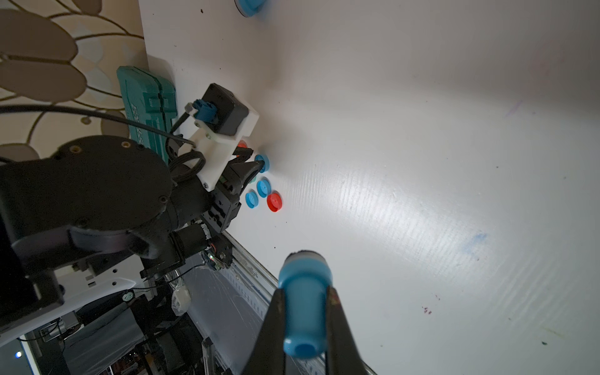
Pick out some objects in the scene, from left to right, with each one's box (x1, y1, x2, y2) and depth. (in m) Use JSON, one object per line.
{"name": "teal plastic case", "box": [117, 66, 177, 163], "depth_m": 0.406}
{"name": "red bottle cap", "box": [267, 193, 282, 212], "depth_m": 0.310}

